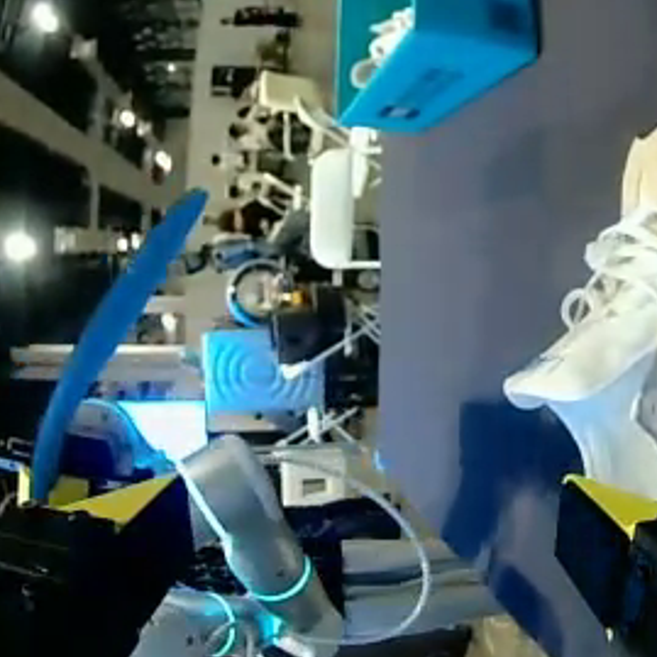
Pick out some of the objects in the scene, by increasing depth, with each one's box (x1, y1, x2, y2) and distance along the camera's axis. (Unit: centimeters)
white chair: [310, 147, 381, 271], 182.6 cm
white chair: [254, 71, 349, 156], 270.5 cm
white chair: [234, 171, 303, 212], 462.9 cm

